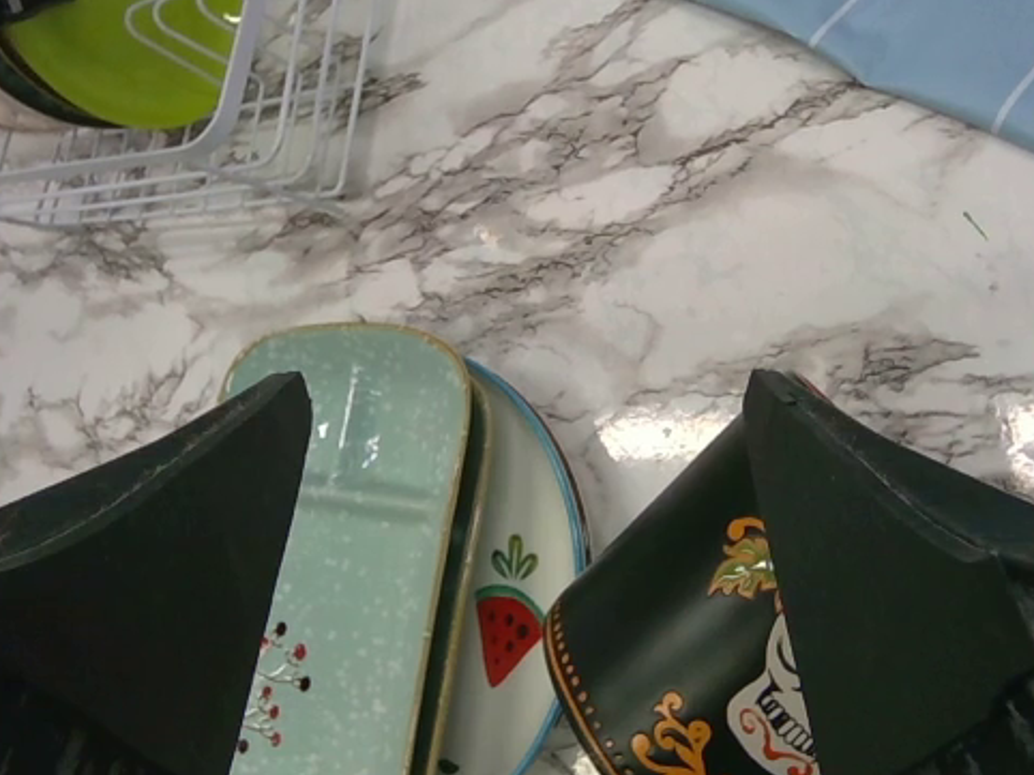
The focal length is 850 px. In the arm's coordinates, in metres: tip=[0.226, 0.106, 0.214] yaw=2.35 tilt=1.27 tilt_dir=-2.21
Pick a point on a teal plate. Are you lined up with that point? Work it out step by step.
Teal plate: pixel (329, 724)
Going straight down, the gripper lands at: (713, 471)
Error right in the image ≈ -0.174 m
Error up in the image ≈ -0.080 m
Image right, in the arm's axes = (cos(yaw), sin(yaw)) = (cos(2.35), sin(2.35)) = (-0.703, 0.711)
Image up, in the arm's axes = (-sin(yaw), cos(yaw)) = (-0.711, -0.703)
Move = error right * image right + error up * image up = -0.174 * (-0.703, 0.711) + (-0.080) * (-0.711, -0.703) = (0.179, -0.067) m
Target = tip + move = (0.226, 0.106) + (0.179, -0.067) = (0.405, 0.039) m
Distance to move = sqrt(0.179^2 + (-0.067)^2) = 0.191 m
Lined up (within 0.02 m)? 0.191 >= 0.02, so no
